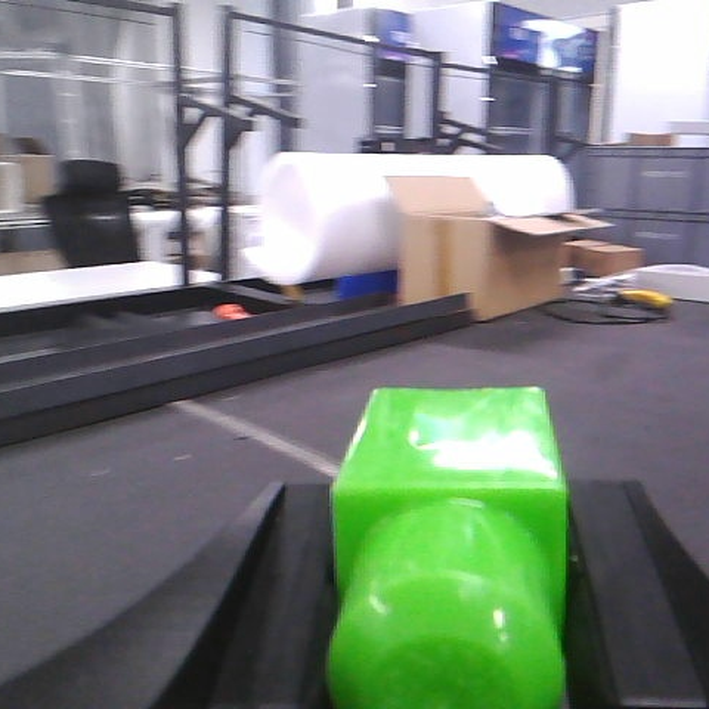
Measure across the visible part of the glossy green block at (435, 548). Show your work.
Physical size ≈ 3.2 cm
Endpoints: (336, 548), (566, 548)
Size in the image = 566 - 336 = 230 px
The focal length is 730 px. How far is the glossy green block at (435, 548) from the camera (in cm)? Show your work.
Distance from the camera = focal length · physical size / size in the image = 730 · 3.2 / 230 = 10.2 cm
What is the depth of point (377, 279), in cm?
195.4
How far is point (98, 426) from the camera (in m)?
1.086
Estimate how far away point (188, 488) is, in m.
0.885
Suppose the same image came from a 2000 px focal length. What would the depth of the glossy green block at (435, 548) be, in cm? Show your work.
Distance from the camera = focal length · physical size / size in the image = 2000 · 3.2 / 230 = 27.8 cm
